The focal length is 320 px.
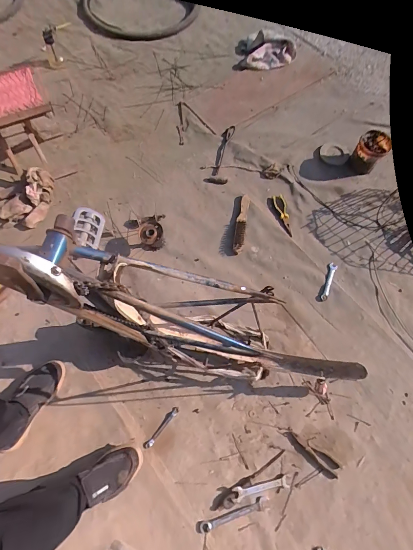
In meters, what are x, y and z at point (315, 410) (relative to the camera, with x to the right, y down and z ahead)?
(0.337, 0.419, 0.980)

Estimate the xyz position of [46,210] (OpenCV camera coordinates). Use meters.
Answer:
(-0.606, -0.243, 1.199)

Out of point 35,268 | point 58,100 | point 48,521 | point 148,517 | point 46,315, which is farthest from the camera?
point 58,100

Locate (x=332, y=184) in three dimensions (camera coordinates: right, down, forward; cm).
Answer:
(48.4, -34.7, 121.5)

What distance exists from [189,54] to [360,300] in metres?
1.20

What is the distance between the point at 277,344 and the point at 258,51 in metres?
1.17

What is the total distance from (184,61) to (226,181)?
0.59 metres

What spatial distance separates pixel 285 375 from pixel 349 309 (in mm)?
315

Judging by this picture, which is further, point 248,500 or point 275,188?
point 275,188

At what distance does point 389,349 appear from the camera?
1.03 metres

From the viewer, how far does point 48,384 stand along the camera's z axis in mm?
956

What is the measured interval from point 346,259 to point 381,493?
70.7 cm

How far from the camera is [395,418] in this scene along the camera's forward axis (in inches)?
37.73

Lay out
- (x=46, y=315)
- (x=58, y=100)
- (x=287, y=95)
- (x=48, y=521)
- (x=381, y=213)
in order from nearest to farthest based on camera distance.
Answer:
(x=48, y=521) → (x=46, y=315) → (x=381, y=213) → (x=287, y=95) → (x=58, y=100)

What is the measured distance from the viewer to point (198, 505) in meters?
0.89

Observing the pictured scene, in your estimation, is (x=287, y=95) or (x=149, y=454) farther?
(x=287, y=95)

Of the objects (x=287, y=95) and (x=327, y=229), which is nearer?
(x=327, y=229)

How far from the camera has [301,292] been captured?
109.7 centimetres

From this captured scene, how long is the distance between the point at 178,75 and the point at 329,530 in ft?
5.46

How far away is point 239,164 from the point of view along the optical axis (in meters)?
1.25

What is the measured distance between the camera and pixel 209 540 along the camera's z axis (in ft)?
2.82

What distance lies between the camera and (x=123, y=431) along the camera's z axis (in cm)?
94.9

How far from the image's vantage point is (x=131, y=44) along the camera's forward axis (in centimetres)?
132.5
